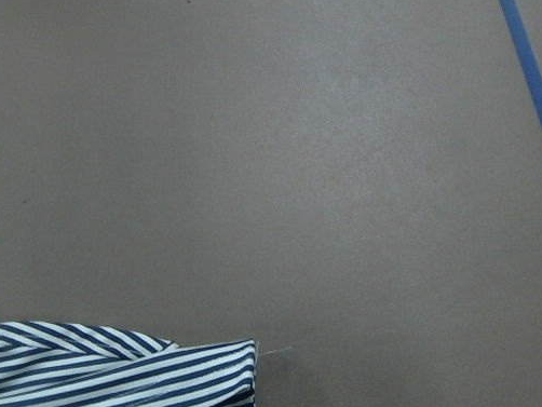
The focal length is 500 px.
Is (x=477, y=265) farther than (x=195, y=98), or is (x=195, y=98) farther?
(x=195, y=98)

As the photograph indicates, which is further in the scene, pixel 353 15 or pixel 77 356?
pixel 353 15

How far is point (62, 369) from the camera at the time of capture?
0.271m

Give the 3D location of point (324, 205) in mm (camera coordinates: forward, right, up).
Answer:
(298, 32, -1)

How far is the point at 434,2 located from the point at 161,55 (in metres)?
0.190

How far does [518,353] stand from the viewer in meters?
0.263

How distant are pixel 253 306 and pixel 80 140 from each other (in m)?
0.156

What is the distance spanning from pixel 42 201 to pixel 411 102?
24.0 cm

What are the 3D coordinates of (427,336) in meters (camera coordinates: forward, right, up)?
(0.268, 0.084, -0.072)

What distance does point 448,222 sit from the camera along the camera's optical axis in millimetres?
290

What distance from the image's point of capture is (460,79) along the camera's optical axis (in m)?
0.324

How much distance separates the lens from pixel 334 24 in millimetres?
345

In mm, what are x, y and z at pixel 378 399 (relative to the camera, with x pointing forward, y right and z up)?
(258, 56, -103)

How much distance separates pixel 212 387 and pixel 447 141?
0.199 metres

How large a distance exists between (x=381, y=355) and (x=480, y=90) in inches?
7.04

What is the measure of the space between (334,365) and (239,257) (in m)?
0.080

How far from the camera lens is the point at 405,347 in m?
0.267

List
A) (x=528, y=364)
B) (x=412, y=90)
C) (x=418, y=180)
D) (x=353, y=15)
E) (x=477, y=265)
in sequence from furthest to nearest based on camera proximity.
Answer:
(x=353, y=15) → (x=412, y=90) → (x=418, y=180) → (x=477, y=265) → (x=528, y=364)

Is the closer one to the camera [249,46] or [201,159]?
[201,159]

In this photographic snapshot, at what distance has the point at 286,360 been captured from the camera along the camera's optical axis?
26.9 centimetres

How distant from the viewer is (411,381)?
260mm

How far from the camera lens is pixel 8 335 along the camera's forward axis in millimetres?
277

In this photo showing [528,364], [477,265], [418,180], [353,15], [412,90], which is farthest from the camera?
[353,15]
